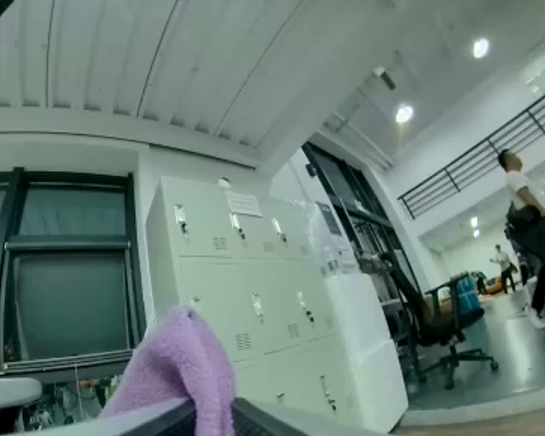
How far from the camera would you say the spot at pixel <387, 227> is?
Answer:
It's roughly 231.1 inches from the lens.
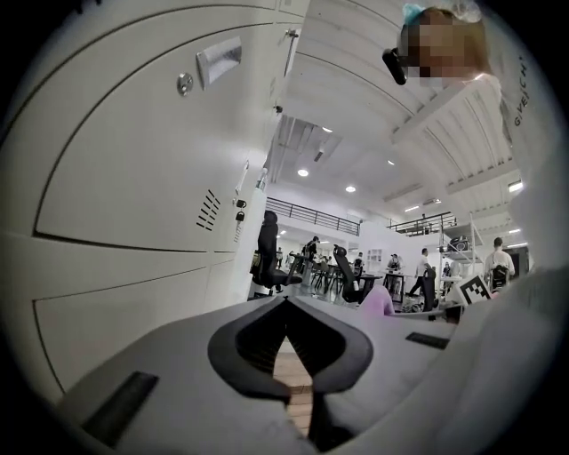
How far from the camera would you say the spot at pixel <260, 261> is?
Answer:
It's roughly 60.6 inches from the lens.
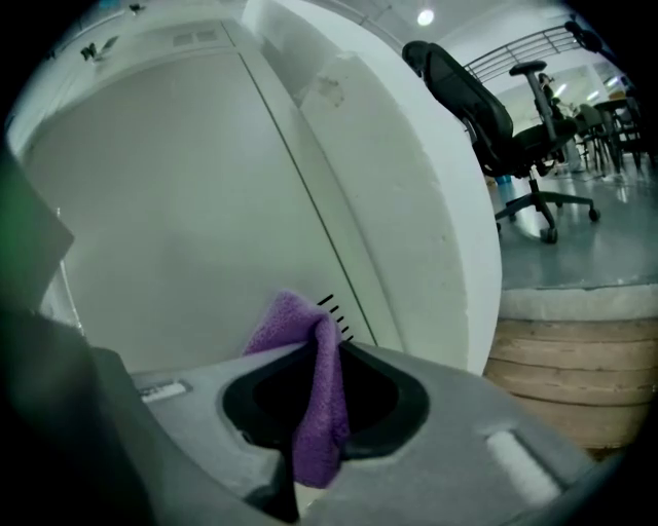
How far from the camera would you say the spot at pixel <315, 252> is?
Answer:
It's roughly 4.7 inches from the lens.
